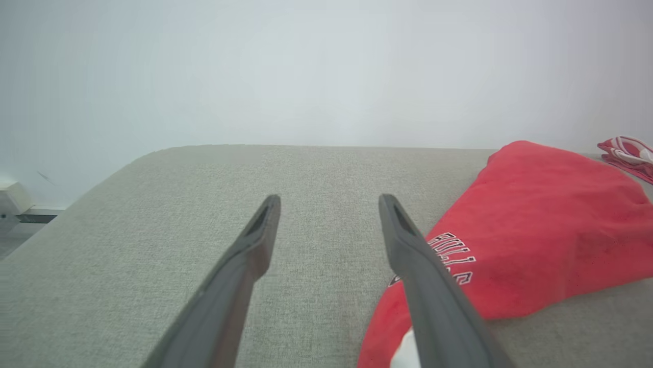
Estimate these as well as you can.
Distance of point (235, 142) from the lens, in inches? 23.9 in from the camera.
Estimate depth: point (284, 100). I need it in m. I'd estimate 0.563 m.
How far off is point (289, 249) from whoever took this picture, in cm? Roughly 22.5 cm.
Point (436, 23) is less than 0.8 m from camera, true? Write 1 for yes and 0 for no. 1
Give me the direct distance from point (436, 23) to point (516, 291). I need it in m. 0.534 m
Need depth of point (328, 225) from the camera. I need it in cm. It's 25.0 cm away.
